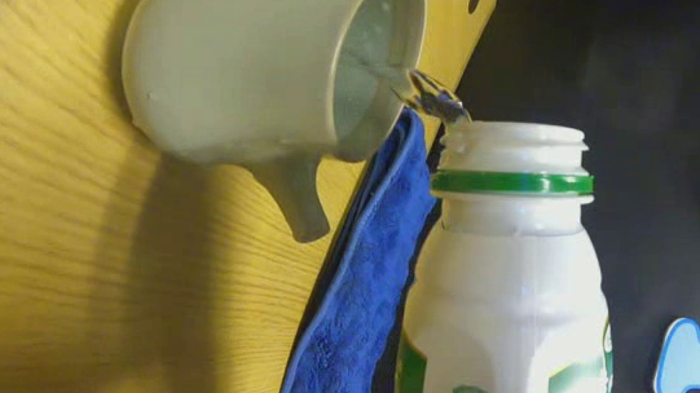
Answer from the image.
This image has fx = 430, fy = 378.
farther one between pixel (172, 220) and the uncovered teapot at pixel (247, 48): pixel (172, 220)
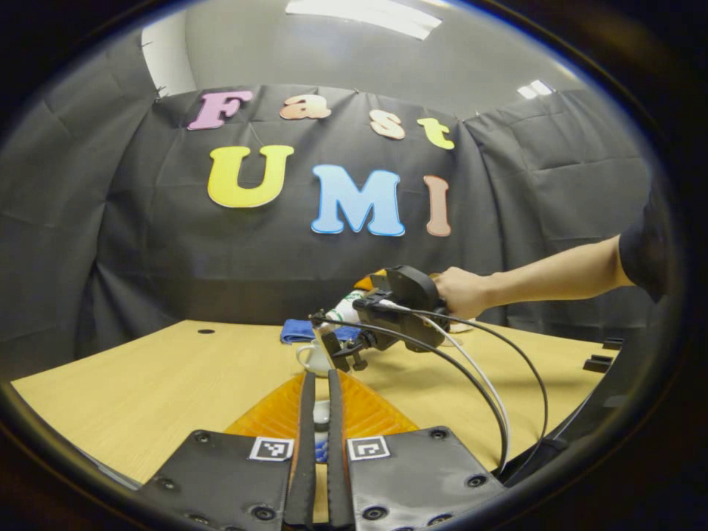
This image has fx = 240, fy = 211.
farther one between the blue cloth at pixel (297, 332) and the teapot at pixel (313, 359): the blue cloth
